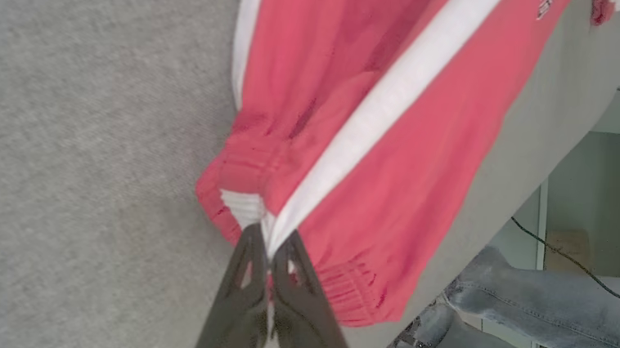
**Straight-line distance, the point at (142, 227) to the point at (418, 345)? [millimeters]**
Approximately 808 mm

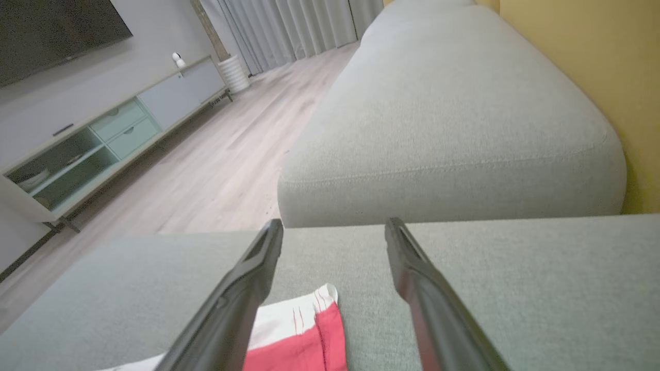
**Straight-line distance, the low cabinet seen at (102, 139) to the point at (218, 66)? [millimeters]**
Approximately 1556 mm

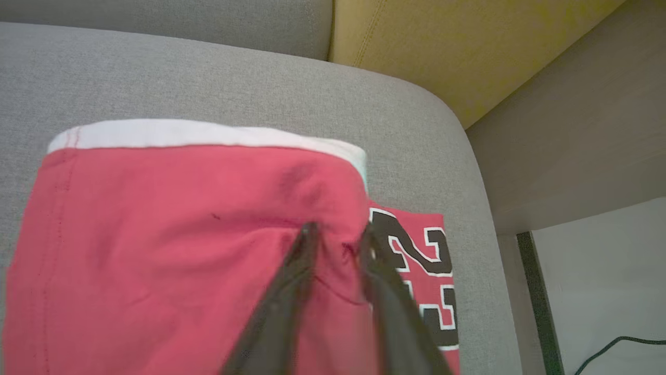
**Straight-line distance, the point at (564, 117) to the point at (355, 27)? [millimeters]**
Approximately 335 mm

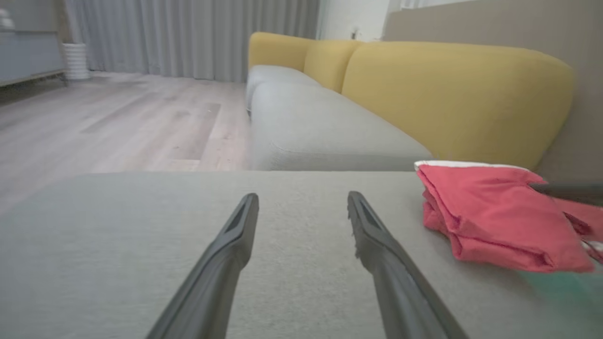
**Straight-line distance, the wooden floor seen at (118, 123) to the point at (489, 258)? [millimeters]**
Approximately 1923 mm

